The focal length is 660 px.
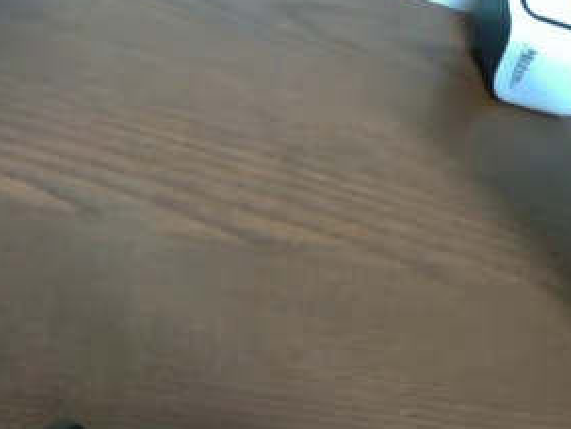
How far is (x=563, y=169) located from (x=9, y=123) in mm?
342

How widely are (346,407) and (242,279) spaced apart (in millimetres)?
74

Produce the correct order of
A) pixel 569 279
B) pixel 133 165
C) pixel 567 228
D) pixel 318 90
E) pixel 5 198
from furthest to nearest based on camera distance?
pixel 318 90 > pixel 567 228 > pixel 569 279 > pixel 133 165 > pixel 5 198

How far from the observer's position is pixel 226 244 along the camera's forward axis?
314 millimetres

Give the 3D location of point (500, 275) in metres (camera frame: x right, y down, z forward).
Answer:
(0.118, 0.033, 0.347)

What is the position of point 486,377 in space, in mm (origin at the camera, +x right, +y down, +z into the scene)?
(93, 76, 295)

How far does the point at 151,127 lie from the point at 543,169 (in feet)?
0.846

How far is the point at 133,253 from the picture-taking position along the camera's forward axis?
0.297 meters

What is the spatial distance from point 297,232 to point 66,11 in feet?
0.654

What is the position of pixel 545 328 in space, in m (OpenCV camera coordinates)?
(0.136, 0.060, 0.328)

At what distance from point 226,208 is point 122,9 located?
0.173 metres

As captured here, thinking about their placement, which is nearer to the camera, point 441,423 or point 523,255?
point 441,423

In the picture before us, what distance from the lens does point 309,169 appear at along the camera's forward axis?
0.368 meters

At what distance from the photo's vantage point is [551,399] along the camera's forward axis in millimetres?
295

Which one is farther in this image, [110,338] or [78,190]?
[78,190]

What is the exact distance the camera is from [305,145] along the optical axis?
15.11 inches

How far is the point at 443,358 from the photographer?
0.297m

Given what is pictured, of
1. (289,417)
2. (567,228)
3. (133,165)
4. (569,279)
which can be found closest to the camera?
(289,417)

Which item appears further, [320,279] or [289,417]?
[320,279]

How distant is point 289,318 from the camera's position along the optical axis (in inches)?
11.51

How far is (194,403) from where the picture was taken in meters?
0.254

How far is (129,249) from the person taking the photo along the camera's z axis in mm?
298

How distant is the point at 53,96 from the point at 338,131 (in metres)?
0.154
